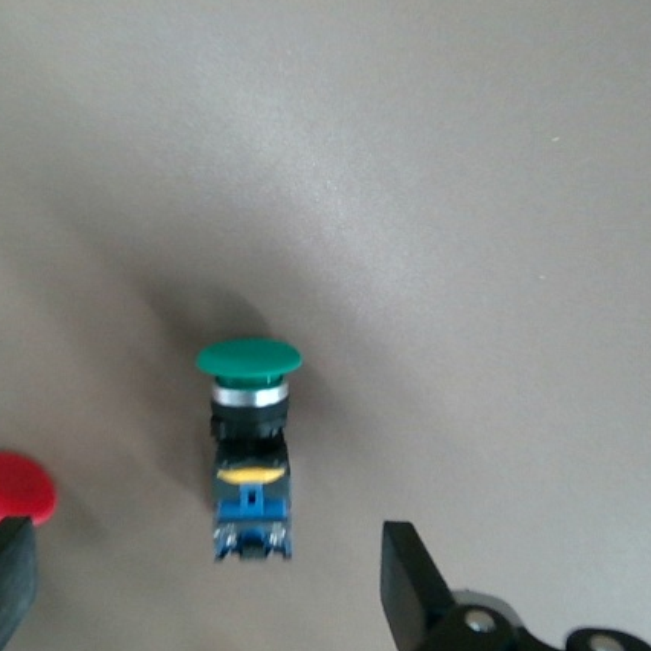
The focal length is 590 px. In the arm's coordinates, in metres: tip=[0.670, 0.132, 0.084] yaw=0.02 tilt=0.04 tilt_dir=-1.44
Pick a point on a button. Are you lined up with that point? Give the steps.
Button: at (249, 448)
Where the gripper would land: (220, 467)
Error right in the image ≈ 0.010 m
Error up in the image ≈ 0.005 m
Image right, in the arm's axes = (cos(yaw), sin(yaw)) = (cos(0.02), sin(0.02)) = (1.000, 0.020)
Image up, in the arm's axes = (-sin(yaw), cos(yaw)) = (-0.020, 1.000)
Move = error right × image right + error up × image up = 0.010 × (1.000, 0.020) + 0.005 × (-0.020, 1.000) = (0.010, 0.005) m
Goal = tip + move = (0.670, 0.132) + (0.010, 0.005) = (0.680, 0.137) m
Length of the move = √(0.010² + 0.005²) = 0.011 m
Lined up (within 0.02 m)? 0.011 < 0.02, so yes
